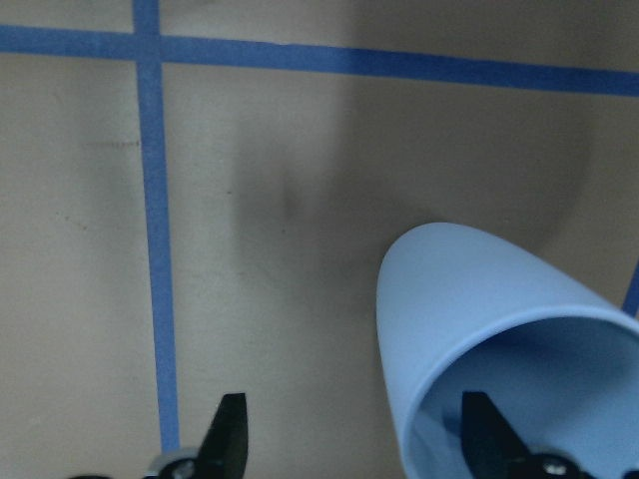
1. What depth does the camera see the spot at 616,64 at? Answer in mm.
The depth is 193 millimetres.
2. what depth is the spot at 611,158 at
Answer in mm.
The camera is 209 millimetres from the spot at 611,158.
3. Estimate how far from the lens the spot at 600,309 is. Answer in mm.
116 millimetres or so.
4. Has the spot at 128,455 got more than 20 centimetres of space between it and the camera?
yep
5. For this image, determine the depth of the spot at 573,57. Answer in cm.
It's roughly 19.1 centimetres from the lens.
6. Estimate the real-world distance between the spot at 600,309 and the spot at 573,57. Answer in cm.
12.5 centimetres or so.
